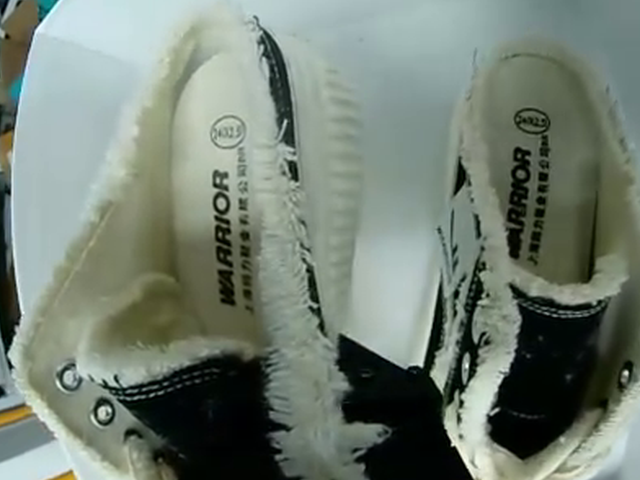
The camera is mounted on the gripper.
depth diff point (x=430, y=247) - point (x=534, y=454):
8 centimetres
point (x=80, y=71) depth estimate:
14 centimetres
estimated depth of point (x=513, y=213):
14 centimetres
which farther point (x=480, y=226) vs point (x=490, y=165):
Point (x=490, y=165)
distance between point (x=513, y=213) and point (x=430, y=247):
5 centimetres
lens-to-point (x=165, y=15) distance:
14 centimetres
